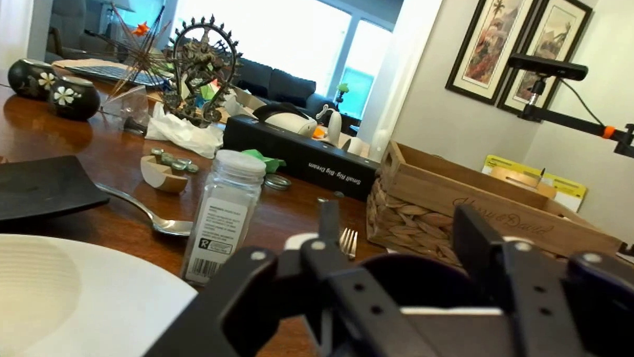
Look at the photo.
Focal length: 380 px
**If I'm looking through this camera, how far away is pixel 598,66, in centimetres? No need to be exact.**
236 cm

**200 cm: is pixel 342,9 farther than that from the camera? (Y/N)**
Y

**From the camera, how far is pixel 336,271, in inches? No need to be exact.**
4 in

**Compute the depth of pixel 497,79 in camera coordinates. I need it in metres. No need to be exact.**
2.51 m

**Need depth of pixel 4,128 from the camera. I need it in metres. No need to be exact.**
0.49 m

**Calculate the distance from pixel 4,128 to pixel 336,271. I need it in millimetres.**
557 mm

